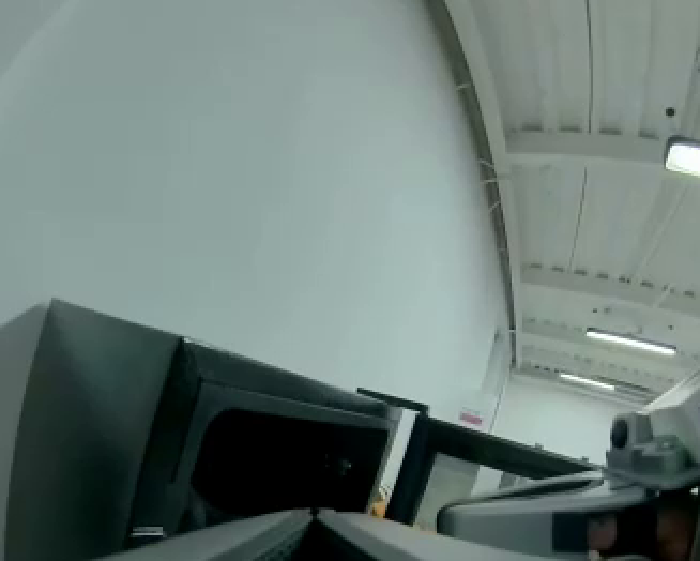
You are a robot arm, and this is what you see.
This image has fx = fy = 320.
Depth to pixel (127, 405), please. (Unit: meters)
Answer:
0.148 meters.
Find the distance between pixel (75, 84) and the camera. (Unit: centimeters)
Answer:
33.0 centimeters.
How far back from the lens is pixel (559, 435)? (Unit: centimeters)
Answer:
527.5 centimeters.
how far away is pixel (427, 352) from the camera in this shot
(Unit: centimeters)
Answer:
163.4 centimeters.
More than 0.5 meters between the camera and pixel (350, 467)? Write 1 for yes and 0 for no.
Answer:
0
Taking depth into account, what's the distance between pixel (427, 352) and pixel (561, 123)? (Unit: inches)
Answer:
67.1 inches.
